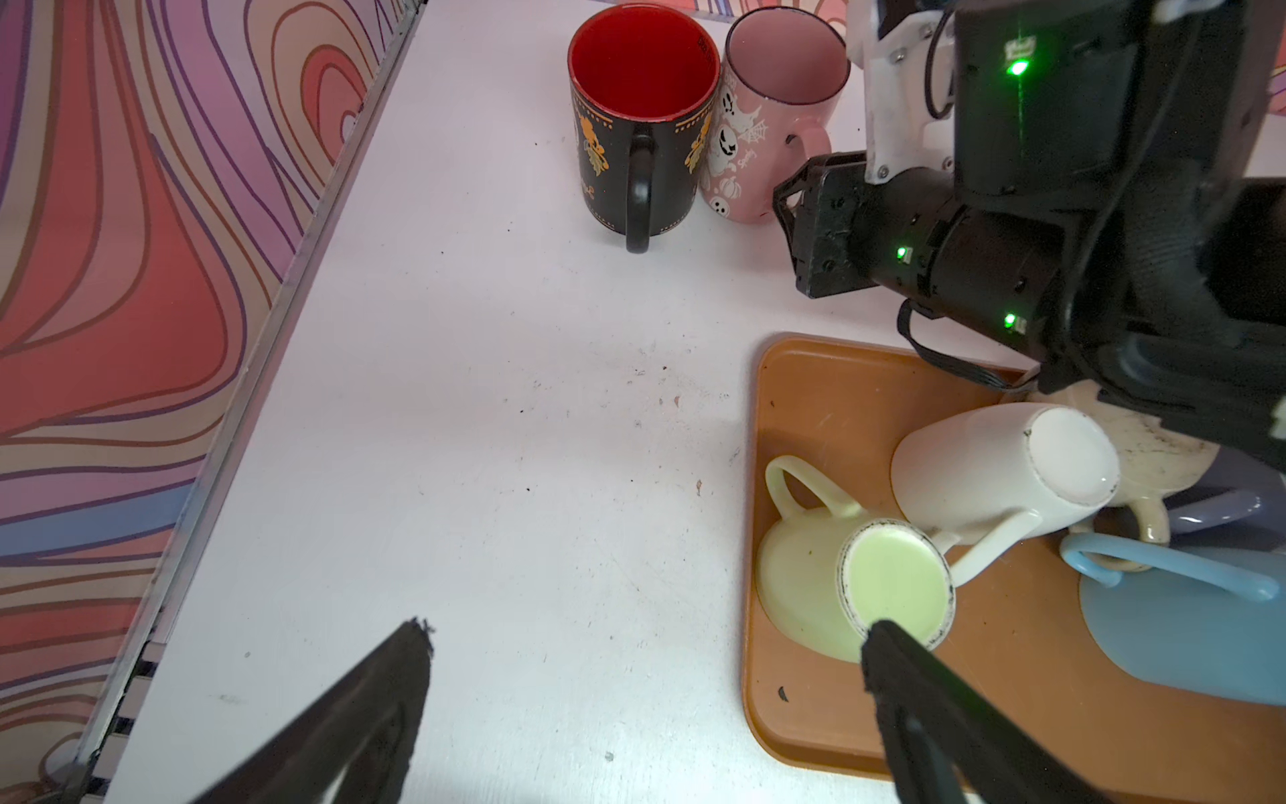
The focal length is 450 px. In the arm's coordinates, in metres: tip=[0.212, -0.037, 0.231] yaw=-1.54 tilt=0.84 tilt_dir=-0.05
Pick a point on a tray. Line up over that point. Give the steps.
Tray: pixel (802, 390)
Where the gripper would land: (615, 602)
Offset right in the picture ≈ 0.142 m
Offset up in the picture ≈ 0.143 m
Picture right, in the arm's axes = (cos(yaw), sin(yaw)) = (cos(-1.54), sin(-1.54)) = (0.031, -1.000)
Picture up, in the arm's axes = (-sin(yaw), cos(yaw)) = (1.000, 0.031)
Move = offset right × picture right + offset up × picture up = 0.142 × (0.031, -1.000) + 0.143 × (1.000, 0.031) = (0.147, -0.138) m
Goal = tip + move = (0.212, -0.037) + (0.147, -0.138) = (0.359, -0.175) m
Length of the move = √(0.147² + (-0.138)²) = 0.202 m
Lined up before the move (within 0.02 m)? 0.202 ≥ 0.02, so no
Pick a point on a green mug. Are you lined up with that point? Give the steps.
Green mug: pixel (834, 577)
Where the gripper would land: (615, 602)
Offset right in the picture ≈ 0.102 m
Offset up in the picture ≈ 0.014 m
Picture right, in the arm's axes = (cos(yaw), sin(yaw)) = (cos(-1.54), sin(-1.54)) = (0.031, -1.000)
Picture up, in the arm's axes = (-sin(yaw), cos(yaw)) = (1.000, 0.031)
Move = offset right × picture right + offset up × picture up = 0.102 × (0.031, -1.000) + 0.014 × (1.000, 0.031) = (0.017, -0.102) m
Goal = tip + move = (0.212, -0.037) + (0.017, -0.102) = (0.229, -0.139) m
Length of the move = √(0.017² + (-0.102)²) = 0.103 m
Lined up (within 0.02 m)? 0.103 ≥ 0.02, so no
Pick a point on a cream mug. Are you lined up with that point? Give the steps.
Cream mug: pixel (1162, 451)
Where the gripper would land: (615, 602)
Offset right in the picture ≈ 0.318 m
Offset up in the picture ≈ 0.078 m
Picture right, in the arm's axes = (cos(yaw), sin(yaw)) = (cos(-1.54), sin(-1.54)) = (0.031, -1.000)
Picture up, in the arm's axes = (-sin(yaw), cos(yaw)) = (1.000, 0.031)
Move = offset right × picture right + offset up × picture up = 0.318 × (0.031, -1.000) + 0.078 × (1.000, 0.031) = (0.088, -0.316) m
Goal = tip + move = (0.212, -0.037) + (0.088, -0.316) = (0.300, -0.353) m
Length of the move = √(0.088² + (-0.316)²) = 0.328 m
Lined up (within 0.02 m)? 0.328 ≥ 0.02, so no
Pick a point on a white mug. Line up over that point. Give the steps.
White mug: pixel (988, 474)
Where the gripper would land: (615, 602)
Offset right in the picture ≈ 0.211 m
Offset up in the picture ≈ 0.067 m
Picture right, in the arm's axes = (cos(yaw), sin(yaw)) = (cos(-1.54), sin(-1.54)) = (0.031, -1.000)
Picture up, in the arm's axes = (-sin(yaw), cos(yaw)) = (1.000, 0.031)
Move = offset right × picture right + offset up × picture up = 0.211 × (0.031, -1.000) + 0.067 × (1.000, 0.031) = (0.074, -0.209) m
Goal = tip + move = (0.212, -0.037) + (0.074, -0.209) = (0.286, -0.246) m
Length of the move = √(0.074² + (-0.209)²) = 0.222 m
Lined up before the move (within 0.02 m)? 0.222 ≥ 0.02, so no
